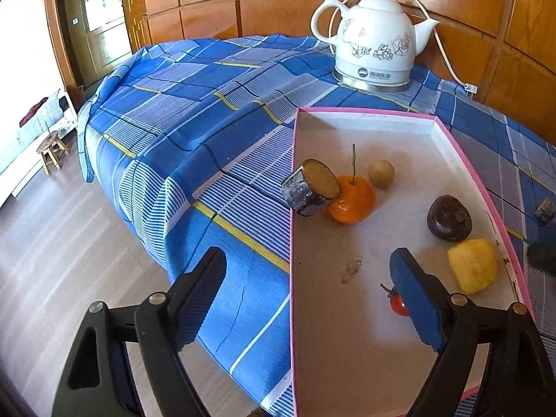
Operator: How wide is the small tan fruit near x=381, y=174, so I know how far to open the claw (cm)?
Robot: 2.7 cm
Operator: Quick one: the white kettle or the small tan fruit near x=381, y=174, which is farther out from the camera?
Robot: The white kettle
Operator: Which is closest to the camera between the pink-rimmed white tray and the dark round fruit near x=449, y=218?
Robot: The dark round fruit
